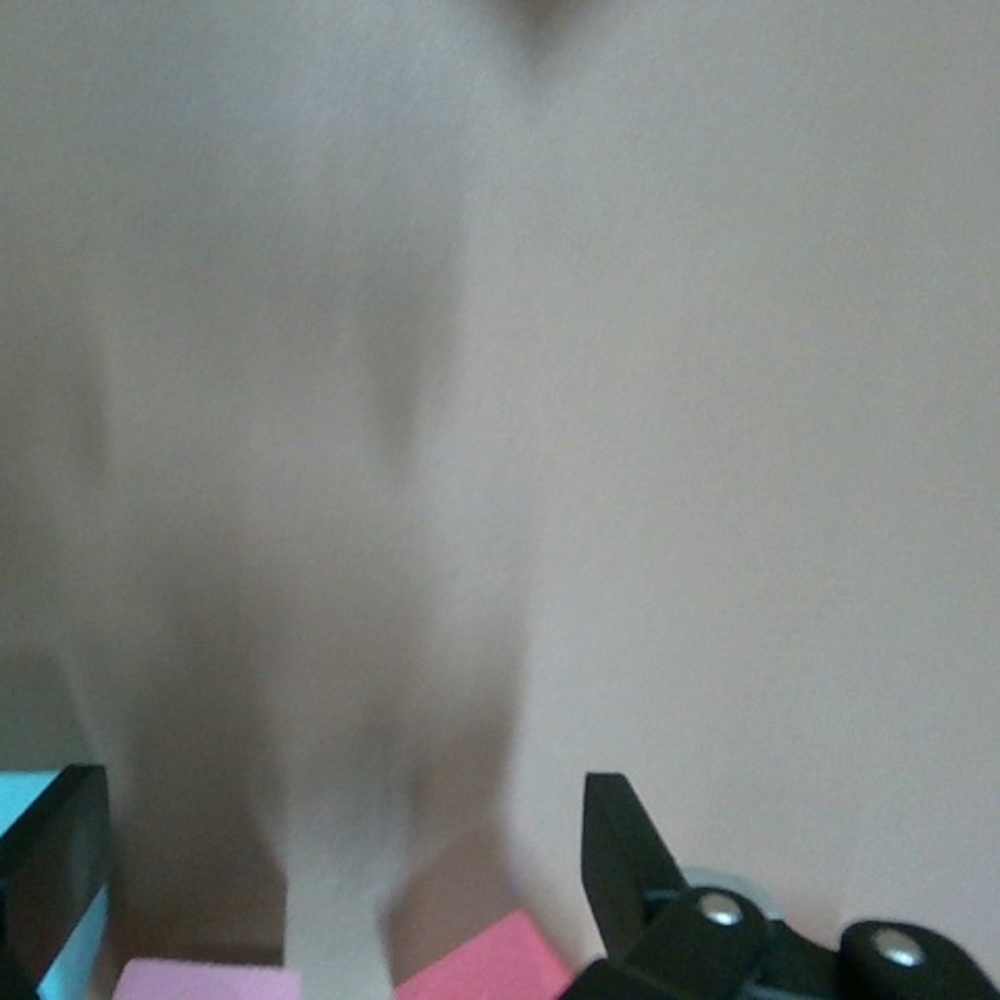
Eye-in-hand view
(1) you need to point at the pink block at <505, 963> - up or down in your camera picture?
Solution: down
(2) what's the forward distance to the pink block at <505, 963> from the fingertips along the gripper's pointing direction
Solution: 121 mm
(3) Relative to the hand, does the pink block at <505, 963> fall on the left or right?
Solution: right
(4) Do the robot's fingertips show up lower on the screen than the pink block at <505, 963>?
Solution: no
